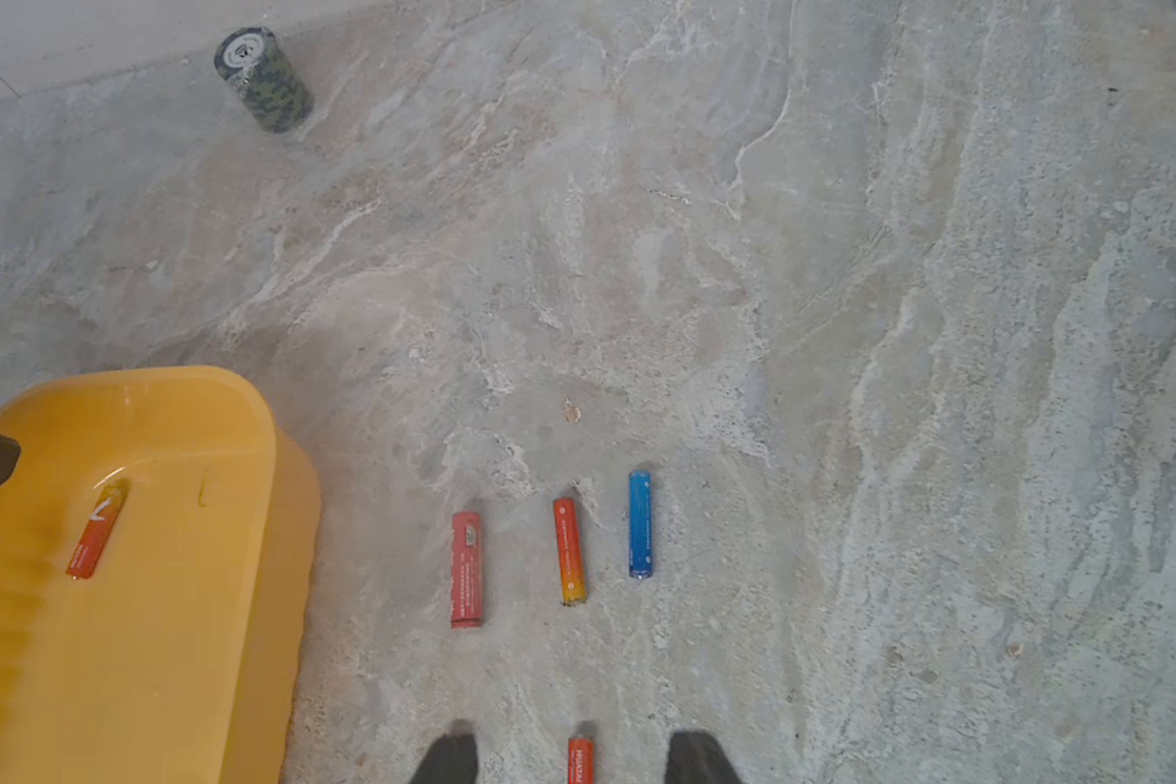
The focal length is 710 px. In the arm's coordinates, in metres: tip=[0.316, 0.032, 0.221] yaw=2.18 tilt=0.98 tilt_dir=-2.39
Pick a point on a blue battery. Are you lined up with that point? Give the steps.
Blue battery: pixel (639, 476)
Where the gripper would land if lowered vertically: (682, 773)
Error right in the picture ≈ -0.012 m
Error up in the picture ≈ 0.111 m
Picture right, in the arm's axes = (cos(yaw), sin(yaw)) = (cos(2.18), sin(2.18)) = (-0.572, 0.820)
Picture up, in the arm's axes = (-sin(yaw), cos(yaw)) = (-0.820, -0.572)
Move = error right × picture right + error up × picture up = -0.012 × (-0.572, 0.820) + 0.111 × (-0.820, -0.572) = (-0.084, -0.073) m
Target = tip + move = (0.316, 0.032) + (-0.084, -0.073) = (0.232, -0.041) m
Length of the move = √((-0.084)² + (-0.073)²) = 0.111 m
Lined up (within 0.02 m)? 0.111 ≥ 0.02, so no
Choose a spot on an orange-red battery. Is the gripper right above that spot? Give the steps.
Orange-red battery: pixel (562, 508)
Where the gripper would land if lowered vertically: (682, 773)
Error right in the picture ≈ -0.047 m
Error up in the picture ≈ 0.099 m
Picture right, in the arm's axes = (cos(yaw), sin(yaw)) = (cos(2.18), sin(2.18)) = (-0.572, 0.820)
Picture up, in the arm's axes = (-sin(yaw), cos(yaw)) = (-0.820, -0.572)
Move = error right × picture right + error up × picture up = -0.047 × (-0.572, 0.820) + 0.099 × (-0.820, -0.572) = (-0.054, -0.095) m
Target = tip + move = (0.316, 0.032) + (-0.054, -0.095) = (0.262, -0.063) m
Length of the move = √((-0.054)² + (-0.095)²) = 0.109 m
Lined up (within 0.02 m)? 0.109 ≥ 0.02, so no
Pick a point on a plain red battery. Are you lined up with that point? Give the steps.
Plain red battery: pixel (464, 521)
Where the gripper would land if lowered vertically: (682, 773)
Error right in the picture ≈ -0.093 m
Error up in the picture ≈ 0.095 m
Picture right, in the arm's axes = (cos(yaw), sin(yaw)) = (cos(2.18), sin(2.18)) = (-0.572, 0.820)
Picture up, in the arm's axes = (-sin(yaw), cos(yaw)) = (-0.820, -0.572)
Move = error right × picture right + error up × picture up = -0.093 × (-0.572, 0.820) + 0.095 × (-0.820, -0.572) = (-0.025, -0.131) m
Target = tip + move = (0.316, 0.032) + (-0.025, -0.131) = (0.291, -0.099) m
Length of the move = √((-0.025)² + (-0.131)²) = 0.133 m
Lined up (within 0.02 m)? 0.133 ≥ 0.02, so no
